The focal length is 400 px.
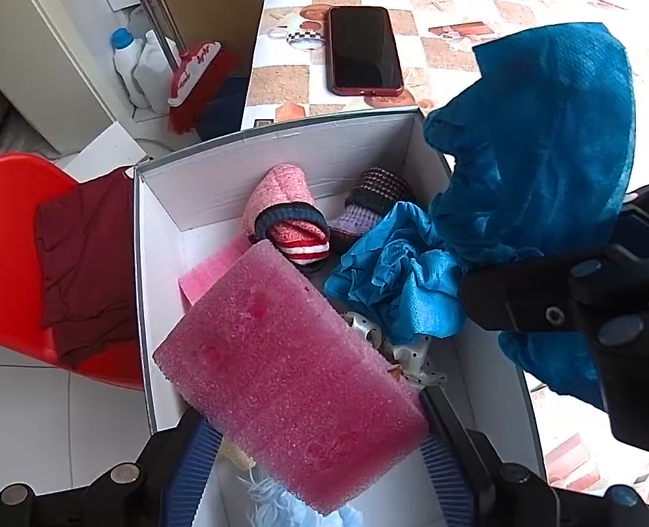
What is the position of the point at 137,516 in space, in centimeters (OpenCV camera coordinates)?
(-3.7, 4.9, 6.1)

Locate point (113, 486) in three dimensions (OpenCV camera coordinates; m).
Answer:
(-0.044, 0.045, 0.065)

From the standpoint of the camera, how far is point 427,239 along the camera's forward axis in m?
0.247

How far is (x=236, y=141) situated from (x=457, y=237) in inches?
7.54

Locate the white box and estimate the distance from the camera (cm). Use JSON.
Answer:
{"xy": [159, 266], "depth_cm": 25.9}

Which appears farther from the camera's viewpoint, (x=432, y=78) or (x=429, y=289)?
(x=432, y=78)

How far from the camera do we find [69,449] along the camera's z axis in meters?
0.762

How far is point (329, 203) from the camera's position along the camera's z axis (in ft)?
1.099

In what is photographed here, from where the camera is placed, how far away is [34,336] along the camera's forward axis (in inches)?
20.61

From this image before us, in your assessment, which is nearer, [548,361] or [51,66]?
[548,361]

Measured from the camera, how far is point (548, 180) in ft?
0.282

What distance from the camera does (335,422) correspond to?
0.095m

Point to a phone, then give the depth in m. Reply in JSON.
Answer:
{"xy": [363, 47], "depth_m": 0.399}

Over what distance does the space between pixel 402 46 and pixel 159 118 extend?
0.898m

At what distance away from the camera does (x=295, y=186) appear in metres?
0.279

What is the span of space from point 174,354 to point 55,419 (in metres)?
1.008

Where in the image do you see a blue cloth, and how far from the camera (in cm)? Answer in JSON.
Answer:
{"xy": [530, 163], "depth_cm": 8.6}

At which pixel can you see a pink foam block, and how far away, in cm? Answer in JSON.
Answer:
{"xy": [292, 370], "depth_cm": 9.5}

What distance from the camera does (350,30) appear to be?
1.345ft

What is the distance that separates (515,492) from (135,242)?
0.748ft
